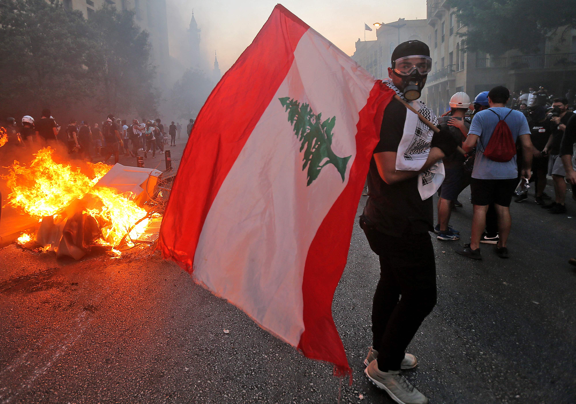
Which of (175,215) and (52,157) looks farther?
(52,157)

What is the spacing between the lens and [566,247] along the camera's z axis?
4789 millimetres

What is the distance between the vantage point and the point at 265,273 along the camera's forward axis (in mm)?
1740

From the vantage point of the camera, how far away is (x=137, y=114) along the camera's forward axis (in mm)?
38000

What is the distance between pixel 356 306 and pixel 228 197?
6.76 ft

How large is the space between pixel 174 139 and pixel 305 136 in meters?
31.4

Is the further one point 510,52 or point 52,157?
point 510,52

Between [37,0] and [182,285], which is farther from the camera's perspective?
[37,0]

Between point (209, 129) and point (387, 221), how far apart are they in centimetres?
111

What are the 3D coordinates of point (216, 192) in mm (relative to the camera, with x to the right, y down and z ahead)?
(-380, -51, 1900)

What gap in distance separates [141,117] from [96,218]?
32457 mm

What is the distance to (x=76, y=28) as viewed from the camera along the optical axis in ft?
75.3

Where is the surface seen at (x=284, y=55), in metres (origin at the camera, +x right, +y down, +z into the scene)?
(-0.02, -0.81, 1.98)

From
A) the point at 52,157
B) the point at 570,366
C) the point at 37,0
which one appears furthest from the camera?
the point at 37,0

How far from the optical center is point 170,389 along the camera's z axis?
7.63ft

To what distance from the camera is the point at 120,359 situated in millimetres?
2635

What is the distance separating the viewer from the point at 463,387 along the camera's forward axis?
229cm

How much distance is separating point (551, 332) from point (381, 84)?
2.54m

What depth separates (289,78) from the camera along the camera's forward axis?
195cm

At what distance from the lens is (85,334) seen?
2.99 m

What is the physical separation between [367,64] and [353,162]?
78.2 m

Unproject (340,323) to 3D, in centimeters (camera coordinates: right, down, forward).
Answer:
(45, 104, 308)

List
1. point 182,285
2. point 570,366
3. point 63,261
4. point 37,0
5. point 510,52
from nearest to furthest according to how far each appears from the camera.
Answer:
point 570,366
point 182,285
point 63,261
point 37,0
point 510,52
